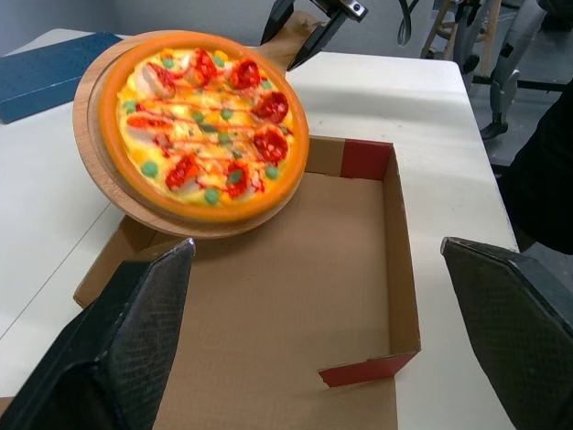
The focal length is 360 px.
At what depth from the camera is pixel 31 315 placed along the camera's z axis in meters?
0.271

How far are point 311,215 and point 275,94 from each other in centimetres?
11.3

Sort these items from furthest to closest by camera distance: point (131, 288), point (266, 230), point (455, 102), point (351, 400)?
point (455, 102) → point (266, 230) → point (351, 400) → point (131, 288)

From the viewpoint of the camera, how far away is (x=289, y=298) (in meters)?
0.274

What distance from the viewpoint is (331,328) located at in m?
0.255

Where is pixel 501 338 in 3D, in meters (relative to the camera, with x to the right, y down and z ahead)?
(0.045, 0.026, 0.074)

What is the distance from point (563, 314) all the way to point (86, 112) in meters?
0.282

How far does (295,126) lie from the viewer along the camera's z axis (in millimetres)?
314

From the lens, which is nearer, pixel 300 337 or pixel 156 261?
pixel 156 261

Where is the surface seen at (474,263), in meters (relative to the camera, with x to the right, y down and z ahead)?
(0.045, 0.012, 0.085)

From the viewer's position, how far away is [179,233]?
25.5cm

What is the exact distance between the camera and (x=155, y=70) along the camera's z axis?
0.278 metres

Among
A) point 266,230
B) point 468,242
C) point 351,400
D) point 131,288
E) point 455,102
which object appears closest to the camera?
point 131,288

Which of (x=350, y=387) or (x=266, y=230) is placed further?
(x=266, y=230)

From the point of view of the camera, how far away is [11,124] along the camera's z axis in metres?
0.472

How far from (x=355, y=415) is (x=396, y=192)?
169mm

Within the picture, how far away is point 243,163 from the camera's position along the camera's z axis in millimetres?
281

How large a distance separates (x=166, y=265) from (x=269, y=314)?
196 millimetres

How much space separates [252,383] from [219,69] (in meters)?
0.248

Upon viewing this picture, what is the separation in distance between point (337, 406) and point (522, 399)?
0.173 meters

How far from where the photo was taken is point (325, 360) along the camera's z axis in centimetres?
24.0

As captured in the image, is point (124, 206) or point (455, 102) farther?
point (455, 102)

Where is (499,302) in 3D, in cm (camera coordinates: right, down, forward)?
(4.5, 1.8, 7.5)
